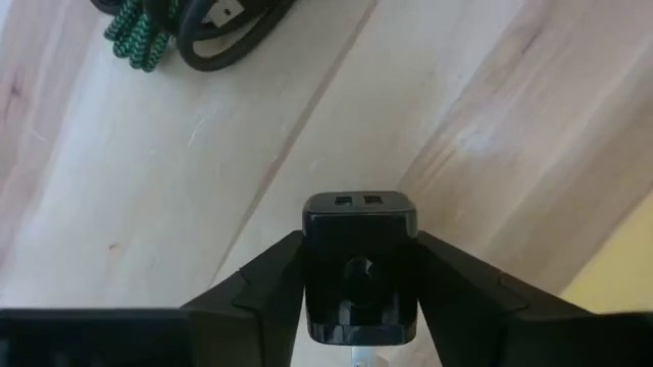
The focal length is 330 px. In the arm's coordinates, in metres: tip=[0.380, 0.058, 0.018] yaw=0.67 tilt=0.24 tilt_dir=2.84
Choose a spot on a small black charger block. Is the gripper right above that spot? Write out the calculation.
Small black charger block: at (359, 267)
Going straight down, the gripper lands at: (360, 241)
Gap right in the image ≈ 0.001 m
Gap up in the image ≈ -0.001 m
Image right, in the arm's axes = (cos(yaw), sin(yaw)) = (cos(0.67), sin(0.67)) = (0.784, 0.621)
Image up, in the arm's axes = (-sin(yaw), cos(yaw)) = (-0.621, 0.784)
Move = gap right × image right + gap up × image up = 0.001 × (0.784, 0.621) + (-0.001) × (-0.621, 0.784) = (0.001, 0.000) m
Target = tip + move = (0.380, 0.058) + (0.001, 0.000) = (0.381, 0.058) m
Length of the move = √(0.001² + 0.000²) = 0.001 m
Lined up (within 0.02 m)? 0.001 < 0.02, so yes
